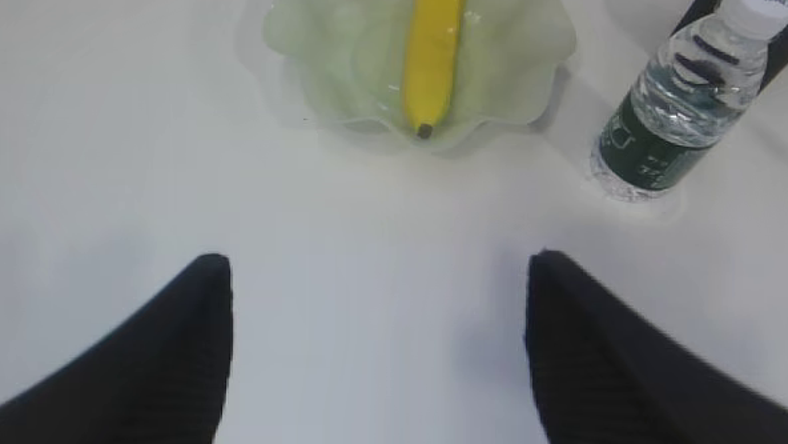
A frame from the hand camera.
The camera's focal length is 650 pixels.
Moving straight along its axis, the tool tip reaches the level of the bottle at (679, 96) after 24.9cm.
The plate at (326, 28) is located 40.0cm from the end effector's fingertips.
Compared with the jaws, the bottle at (679, 96) is off to the right.
